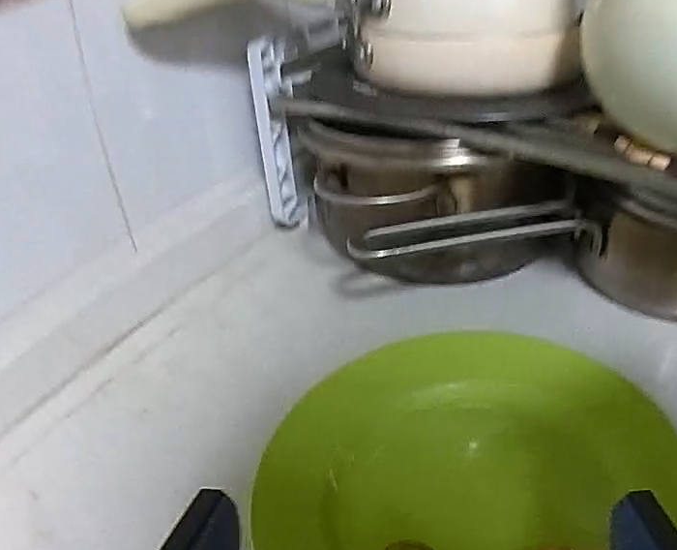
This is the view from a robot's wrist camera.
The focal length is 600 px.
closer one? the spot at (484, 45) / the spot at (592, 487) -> the spot at (592, 487)
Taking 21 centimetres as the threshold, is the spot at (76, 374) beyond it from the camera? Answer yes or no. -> yes
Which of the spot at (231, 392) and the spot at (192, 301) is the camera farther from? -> the spot at (192, 301)
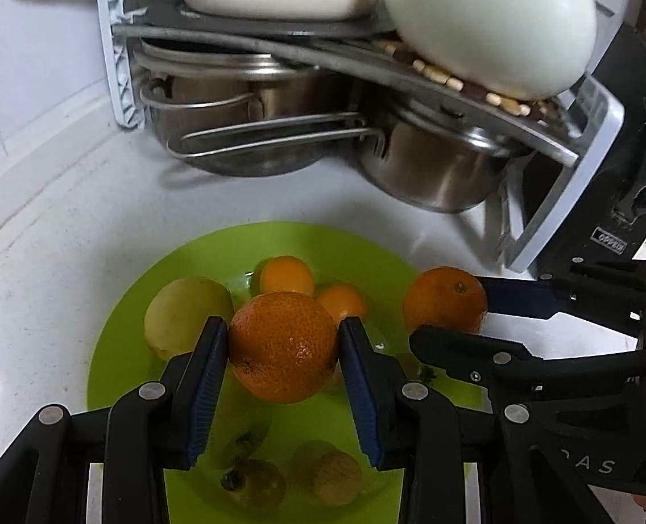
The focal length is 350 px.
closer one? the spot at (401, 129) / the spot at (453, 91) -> the spot at (453, 91)
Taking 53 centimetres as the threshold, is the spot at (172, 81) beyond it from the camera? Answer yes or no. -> no
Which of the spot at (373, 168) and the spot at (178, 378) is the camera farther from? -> the spot at (373, 168)
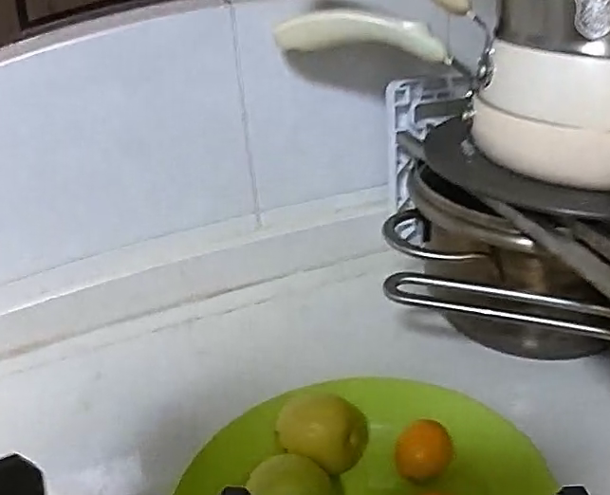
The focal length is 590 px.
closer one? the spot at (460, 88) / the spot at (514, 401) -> the spot at (514, 401)
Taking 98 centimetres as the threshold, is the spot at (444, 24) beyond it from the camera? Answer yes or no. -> no
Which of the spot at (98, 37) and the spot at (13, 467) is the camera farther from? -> the spot at (98, 37)
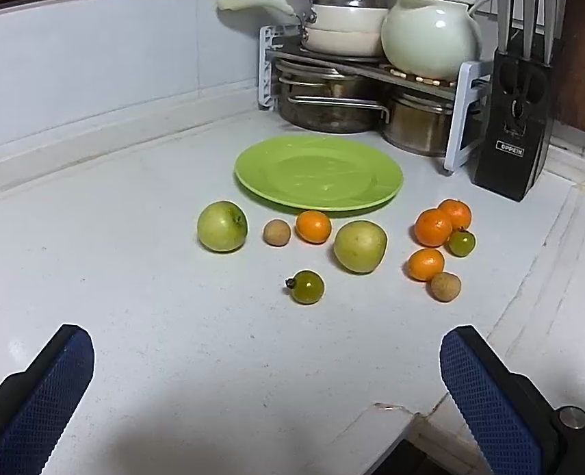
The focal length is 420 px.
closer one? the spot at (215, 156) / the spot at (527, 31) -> the spot at (527, 31)
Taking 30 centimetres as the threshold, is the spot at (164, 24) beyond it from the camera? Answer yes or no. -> yes
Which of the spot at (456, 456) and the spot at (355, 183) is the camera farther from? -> the spot at (355, 183)
